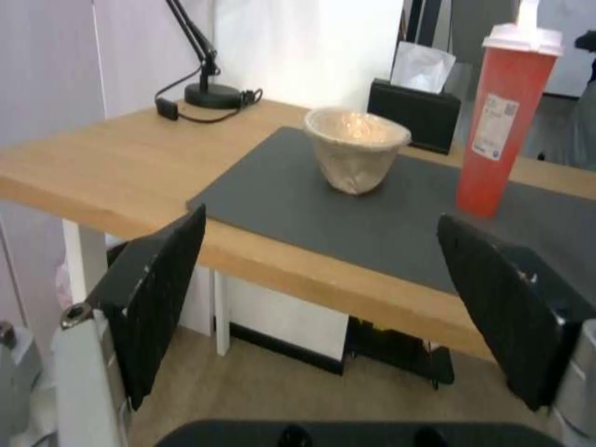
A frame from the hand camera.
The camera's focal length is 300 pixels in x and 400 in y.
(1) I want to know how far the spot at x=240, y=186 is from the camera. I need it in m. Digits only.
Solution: 0.406
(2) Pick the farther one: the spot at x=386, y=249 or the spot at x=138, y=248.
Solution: spot at x=386, y=249
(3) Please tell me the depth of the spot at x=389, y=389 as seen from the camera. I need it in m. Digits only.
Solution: 1.192
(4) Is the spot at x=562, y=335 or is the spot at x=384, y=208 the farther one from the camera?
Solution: spot at x=384, y=208
